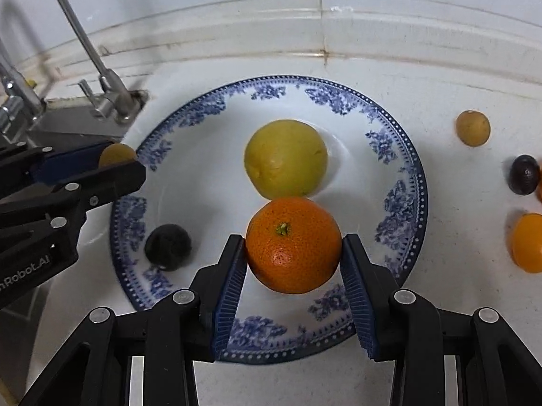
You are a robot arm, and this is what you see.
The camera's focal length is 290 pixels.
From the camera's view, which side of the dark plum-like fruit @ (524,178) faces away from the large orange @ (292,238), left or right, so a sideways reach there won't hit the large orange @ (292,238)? right
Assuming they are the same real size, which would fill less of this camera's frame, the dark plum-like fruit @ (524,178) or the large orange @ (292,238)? the dark plum-like fruit
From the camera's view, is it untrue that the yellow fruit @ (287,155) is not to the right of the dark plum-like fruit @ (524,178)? no
